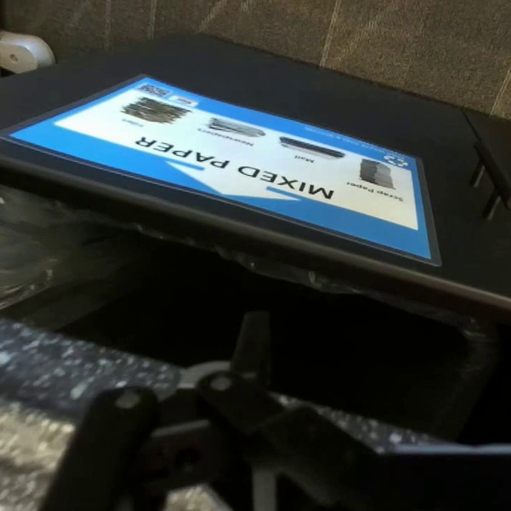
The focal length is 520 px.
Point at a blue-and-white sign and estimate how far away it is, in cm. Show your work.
Pixel: (154, 132)
Opposite edges: (69, 107), (429, 210)
Apparent size = √((429 - 69)² + (210 - 107)²) = 374 px
Actual size ≈ 28.6 cm
Distance = focal length · actual size / apparent size = 520 · 28.6 / 374 = 39.8 cm
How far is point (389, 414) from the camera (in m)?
0.417
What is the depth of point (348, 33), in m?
0.876
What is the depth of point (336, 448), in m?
0.087
